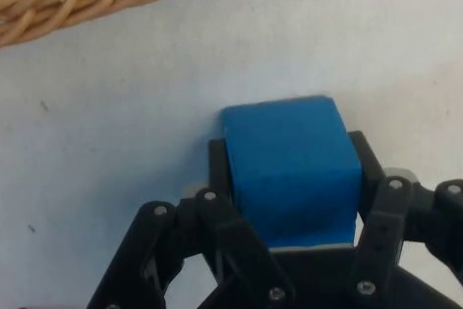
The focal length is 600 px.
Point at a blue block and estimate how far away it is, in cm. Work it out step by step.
Location: (293, 156)
Edges: (233, 181), (359, 166)
Size in pixels = √((359 - 233)² + (181 - 166)²) = 127 px
Real size ≈ 4.5 cm
Distance = focal length × real size / size in pixels = 600 × 4.5 / 127 = 21.3 cm
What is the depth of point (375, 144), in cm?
28.2
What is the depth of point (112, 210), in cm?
29.0
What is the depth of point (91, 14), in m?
0.160
